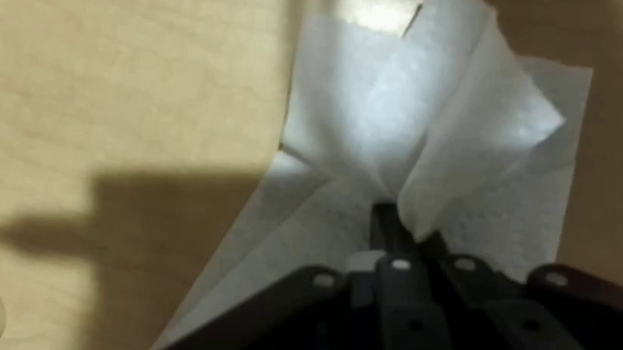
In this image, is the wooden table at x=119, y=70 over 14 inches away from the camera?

no

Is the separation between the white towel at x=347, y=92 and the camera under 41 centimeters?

yes

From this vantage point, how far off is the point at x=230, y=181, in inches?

7.0 inches

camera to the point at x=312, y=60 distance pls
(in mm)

168 millimeters

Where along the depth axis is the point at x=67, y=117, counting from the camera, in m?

0.177 meters

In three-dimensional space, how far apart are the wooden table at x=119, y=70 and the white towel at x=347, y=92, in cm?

7.2 centimeters

